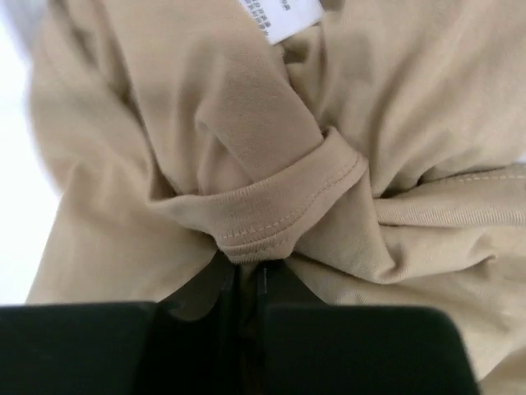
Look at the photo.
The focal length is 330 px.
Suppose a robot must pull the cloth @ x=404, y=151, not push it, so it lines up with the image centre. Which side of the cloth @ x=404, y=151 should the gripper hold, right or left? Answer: Left
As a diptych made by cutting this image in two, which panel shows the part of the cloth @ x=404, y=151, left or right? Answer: Right
